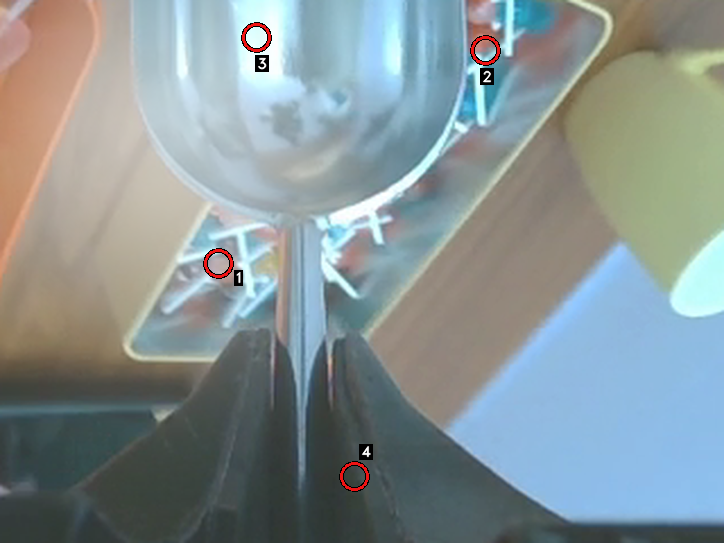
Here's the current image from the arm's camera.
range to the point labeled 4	9.1 centimeters.
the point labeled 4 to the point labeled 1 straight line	28.3 centimeters.
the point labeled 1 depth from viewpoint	36.7 centimeters.
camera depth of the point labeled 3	13.4 centimeters.
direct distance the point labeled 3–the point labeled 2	22.2 centimeters.
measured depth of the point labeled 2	34.1 centimeters.
